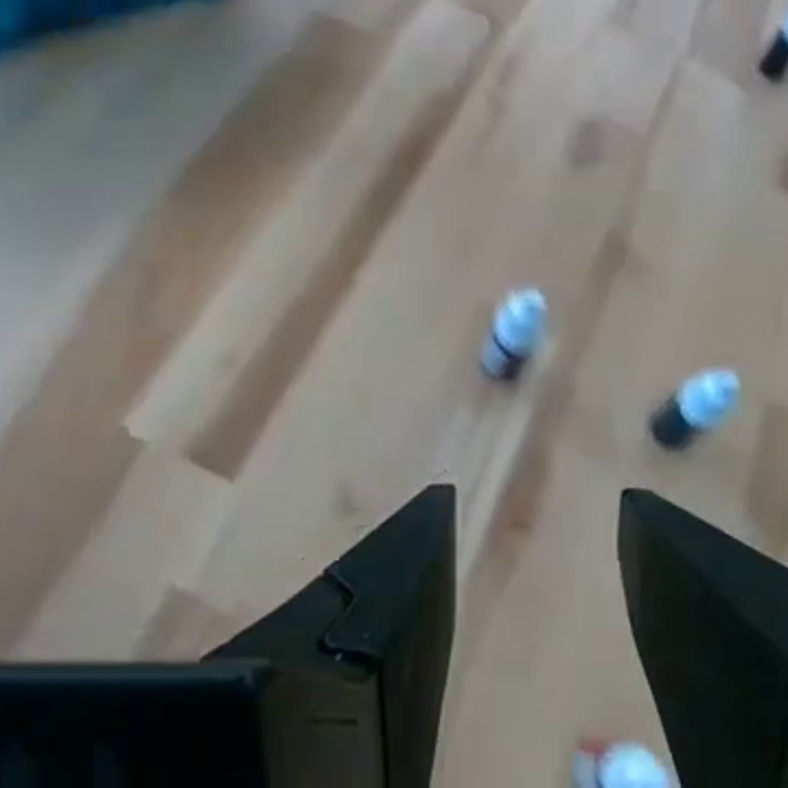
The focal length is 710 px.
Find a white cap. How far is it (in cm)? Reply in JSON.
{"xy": [710, 390], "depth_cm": 26.7}
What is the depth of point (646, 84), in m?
0.39
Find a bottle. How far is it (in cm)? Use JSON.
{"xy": [519, 318], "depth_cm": 26.2}
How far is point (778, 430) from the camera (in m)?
0.32
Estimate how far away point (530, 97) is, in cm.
36.6
